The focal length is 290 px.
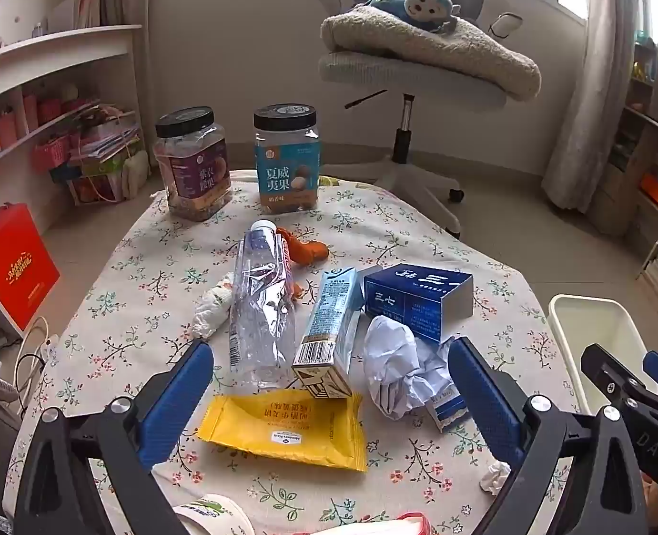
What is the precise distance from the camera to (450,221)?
0.827 meters

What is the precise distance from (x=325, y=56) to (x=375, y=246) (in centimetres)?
51.4

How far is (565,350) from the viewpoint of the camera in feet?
0.884

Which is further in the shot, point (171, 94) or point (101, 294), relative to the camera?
point (171, 94)

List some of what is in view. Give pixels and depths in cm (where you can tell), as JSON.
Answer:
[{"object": "yellow snack wrapper", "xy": [289, 432], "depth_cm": 20.7}, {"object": "crushed clear plastic bottle", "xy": [261, 308]}]

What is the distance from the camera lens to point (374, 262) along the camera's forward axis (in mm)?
386

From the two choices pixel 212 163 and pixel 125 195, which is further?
pixel 125 195

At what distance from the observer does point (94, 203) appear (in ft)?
3.283

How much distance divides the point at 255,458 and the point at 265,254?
7.54 inches

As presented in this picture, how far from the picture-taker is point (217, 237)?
1.311ft

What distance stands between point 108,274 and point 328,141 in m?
1.132

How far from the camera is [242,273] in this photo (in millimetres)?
278

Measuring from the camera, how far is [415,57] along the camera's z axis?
519mm

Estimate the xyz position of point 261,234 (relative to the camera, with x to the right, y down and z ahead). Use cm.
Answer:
(-7.2, -3.5, 31.0)

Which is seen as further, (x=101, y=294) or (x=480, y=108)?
(x=480, y=108)

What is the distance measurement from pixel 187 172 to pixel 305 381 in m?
0.331

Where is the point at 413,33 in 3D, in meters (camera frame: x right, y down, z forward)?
(0.187, -0.516, 0.478)

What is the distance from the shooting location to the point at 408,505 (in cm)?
16.7
